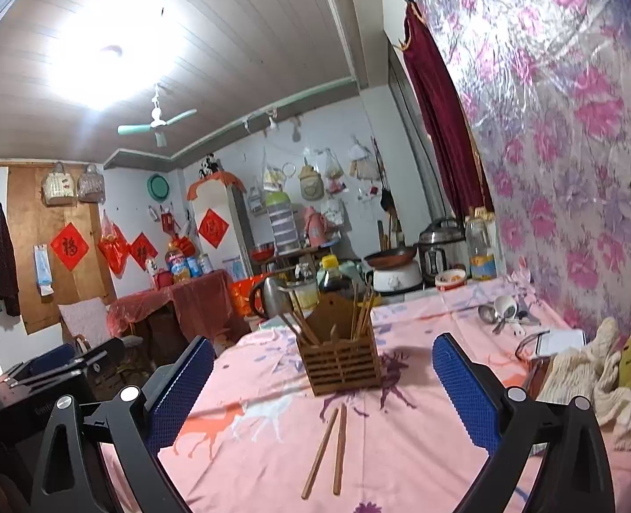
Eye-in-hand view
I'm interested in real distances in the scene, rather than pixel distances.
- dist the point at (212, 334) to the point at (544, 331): 87.3 in
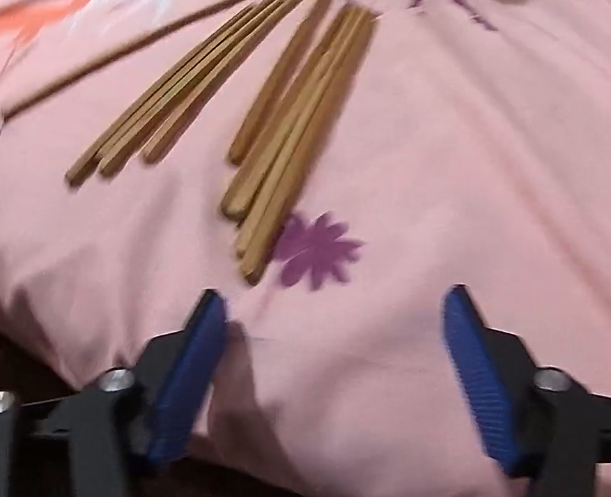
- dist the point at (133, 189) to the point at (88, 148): 1.8 in
